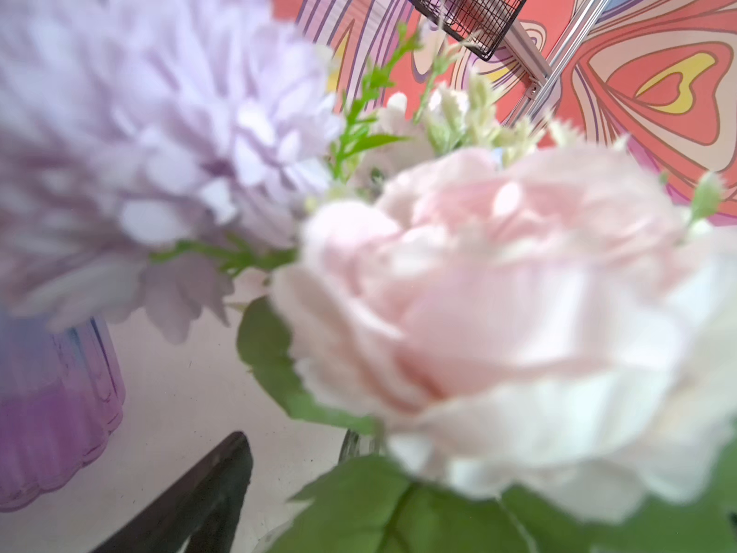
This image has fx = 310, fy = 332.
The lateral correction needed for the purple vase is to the left.
